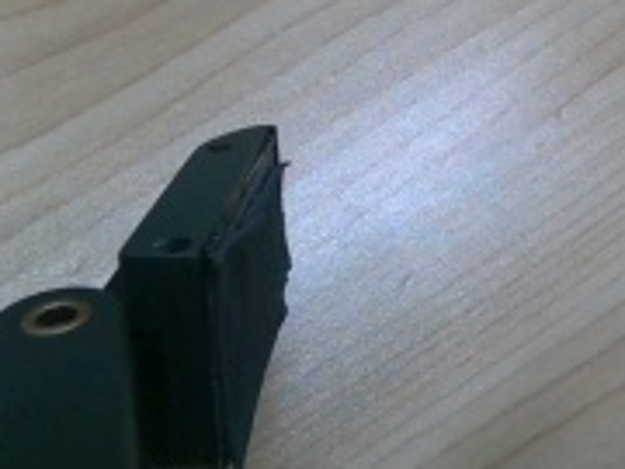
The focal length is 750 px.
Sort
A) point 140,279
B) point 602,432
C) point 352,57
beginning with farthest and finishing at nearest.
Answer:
point 352,57
point 602,432
point 140,279

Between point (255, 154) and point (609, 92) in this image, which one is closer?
point (255, 154)

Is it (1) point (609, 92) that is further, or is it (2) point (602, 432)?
(1) point (609, 92)

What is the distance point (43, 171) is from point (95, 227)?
14 mm

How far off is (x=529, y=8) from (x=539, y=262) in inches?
2.35

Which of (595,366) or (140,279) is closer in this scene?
(140,279)

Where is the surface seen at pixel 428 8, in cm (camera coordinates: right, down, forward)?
(2.5, -4.8, 15.6)

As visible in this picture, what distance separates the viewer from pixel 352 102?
0.479 feet

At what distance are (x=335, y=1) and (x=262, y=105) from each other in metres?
0.030

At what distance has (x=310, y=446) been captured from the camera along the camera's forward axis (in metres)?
0.122

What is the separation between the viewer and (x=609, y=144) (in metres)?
0.148

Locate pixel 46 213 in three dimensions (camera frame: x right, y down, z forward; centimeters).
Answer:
(-4.4, -0.4, 13.2)

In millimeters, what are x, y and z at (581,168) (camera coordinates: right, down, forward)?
(54, -13, 145)

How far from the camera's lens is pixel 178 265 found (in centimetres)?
7.7

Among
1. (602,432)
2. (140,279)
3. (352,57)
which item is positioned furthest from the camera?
(352,57)

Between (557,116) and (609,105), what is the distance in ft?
0.042

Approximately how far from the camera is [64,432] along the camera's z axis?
63mm

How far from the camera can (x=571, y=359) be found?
130 millimetres

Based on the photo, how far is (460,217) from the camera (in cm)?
13.9

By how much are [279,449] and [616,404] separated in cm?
5.8

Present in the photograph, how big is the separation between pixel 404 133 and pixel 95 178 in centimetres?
5.6

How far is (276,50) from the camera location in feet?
0.489

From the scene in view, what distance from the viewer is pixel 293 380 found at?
0.125 m
